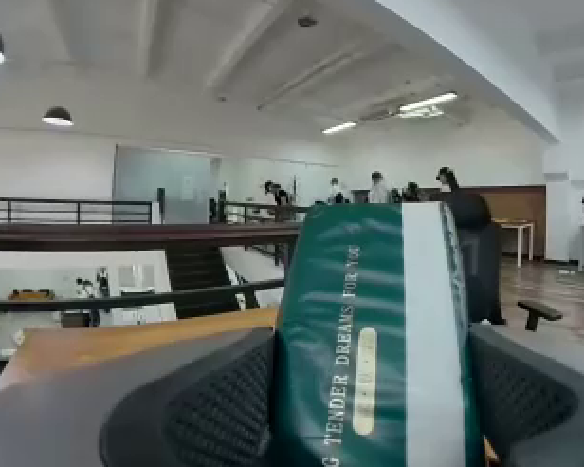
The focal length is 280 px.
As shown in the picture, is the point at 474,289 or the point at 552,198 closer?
the point at 474,289

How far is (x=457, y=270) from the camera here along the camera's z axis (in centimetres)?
8.8

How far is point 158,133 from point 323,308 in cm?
660.3

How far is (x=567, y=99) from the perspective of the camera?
2.897 m

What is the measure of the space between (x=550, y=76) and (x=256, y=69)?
513.9 centimetres

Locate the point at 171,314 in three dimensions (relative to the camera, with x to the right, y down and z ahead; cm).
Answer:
(-150.5, 100.2, 361.6)

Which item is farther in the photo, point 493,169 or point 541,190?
point 493,169

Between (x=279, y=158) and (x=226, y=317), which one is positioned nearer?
(x=226, y=317)

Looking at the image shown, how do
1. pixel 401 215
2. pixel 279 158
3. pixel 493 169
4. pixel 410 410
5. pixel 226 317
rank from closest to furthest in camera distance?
1. pixel 410 410
2. pixel 401 215
3. pixel 226 317
4. pixel 493 169
5. pixel 279 158

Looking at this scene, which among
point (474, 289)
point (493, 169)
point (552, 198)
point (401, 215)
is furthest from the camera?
point (493, 169)

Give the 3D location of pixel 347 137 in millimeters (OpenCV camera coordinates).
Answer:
(1348, -2417, 6873)

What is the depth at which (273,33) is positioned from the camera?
367.8 cm

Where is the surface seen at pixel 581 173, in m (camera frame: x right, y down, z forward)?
(4.457, -0.819, 2.960)

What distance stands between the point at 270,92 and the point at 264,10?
2681 mm

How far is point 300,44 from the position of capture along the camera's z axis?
392.0cm

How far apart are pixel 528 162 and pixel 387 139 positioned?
125.96 inches

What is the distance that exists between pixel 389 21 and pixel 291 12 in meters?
2.566

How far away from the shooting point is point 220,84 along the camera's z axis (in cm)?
559.5

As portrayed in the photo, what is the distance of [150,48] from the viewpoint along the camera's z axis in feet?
14.195

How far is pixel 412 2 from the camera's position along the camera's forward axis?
1274mm

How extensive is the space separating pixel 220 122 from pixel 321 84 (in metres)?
2.470

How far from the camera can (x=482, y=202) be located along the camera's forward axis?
1168 mm

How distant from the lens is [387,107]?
519.9 cm
